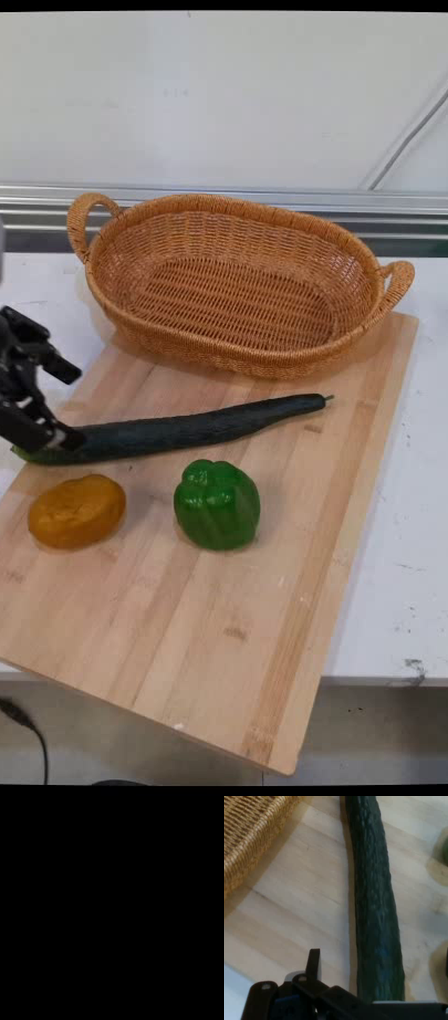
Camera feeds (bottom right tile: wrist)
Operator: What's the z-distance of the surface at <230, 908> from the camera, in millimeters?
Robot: about 274 mm
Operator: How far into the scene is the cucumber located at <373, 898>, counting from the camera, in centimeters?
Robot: about 24.2 cm
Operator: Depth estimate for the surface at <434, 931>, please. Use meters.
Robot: about 0.272 m
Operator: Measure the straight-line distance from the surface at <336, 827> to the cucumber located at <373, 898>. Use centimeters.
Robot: about 11.3 cm
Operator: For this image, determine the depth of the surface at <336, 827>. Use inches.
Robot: about 12.3 in
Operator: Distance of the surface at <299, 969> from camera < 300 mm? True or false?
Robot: true
